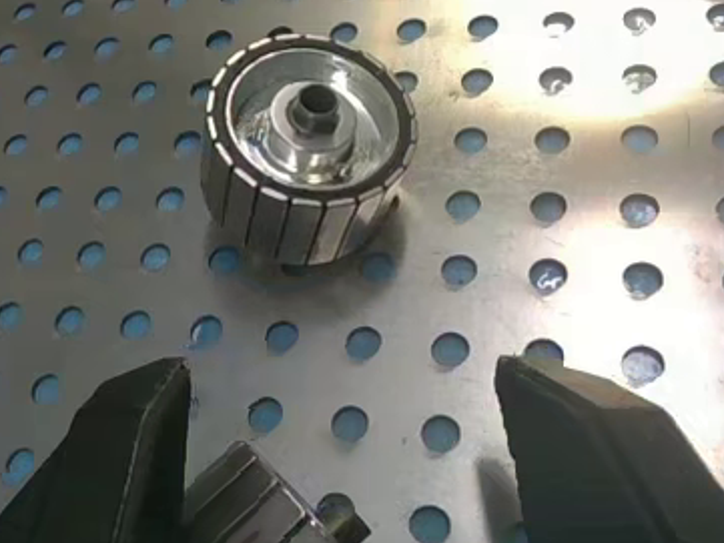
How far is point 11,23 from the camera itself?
188mm

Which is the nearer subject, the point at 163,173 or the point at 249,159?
the point at 249,159

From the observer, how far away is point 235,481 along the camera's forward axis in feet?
0.309

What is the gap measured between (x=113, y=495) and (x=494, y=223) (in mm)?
86

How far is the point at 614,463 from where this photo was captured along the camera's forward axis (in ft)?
0.254

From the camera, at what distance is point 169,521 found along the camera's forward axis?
0.088 m

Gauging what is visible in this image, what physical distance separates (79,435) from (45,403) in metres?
0.054

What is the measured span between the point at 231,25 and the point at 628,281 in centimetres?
10.1

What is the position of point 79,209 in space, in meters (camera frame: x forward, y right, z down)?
(0.153, -0.057, -0.012)

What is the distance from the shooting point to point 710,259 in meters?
0.131

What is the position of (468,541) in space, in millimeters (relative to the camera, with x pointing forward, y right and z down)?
(112, 15, 39)

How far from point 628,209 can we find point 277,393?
0.066 m

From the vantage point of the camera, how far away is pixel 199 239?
145mm

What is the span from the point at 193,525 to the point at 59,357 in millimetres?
59

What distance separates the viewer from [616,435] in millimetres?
81

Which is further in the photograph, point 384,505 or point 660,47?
point 660,47

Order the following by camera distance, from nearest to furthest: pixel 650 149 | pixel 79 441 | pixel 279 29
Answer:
1. pixel 79 441
2. pixel 650 149
3. pixel 279 29

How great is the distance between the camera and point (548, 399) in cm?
9.9

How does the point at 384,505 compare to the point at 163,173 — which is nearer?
the point at 384,505

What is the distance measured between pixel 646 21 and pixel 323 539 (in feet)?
0.393

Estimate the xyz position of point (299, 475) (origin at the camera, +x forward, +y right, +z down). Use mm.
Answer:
(120, -10, 32)

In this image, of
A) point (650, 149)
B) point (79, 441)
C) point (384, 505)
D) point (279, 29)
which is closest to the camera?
point (79, 441)

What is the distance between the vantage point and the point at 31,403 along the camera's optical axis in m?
0.132
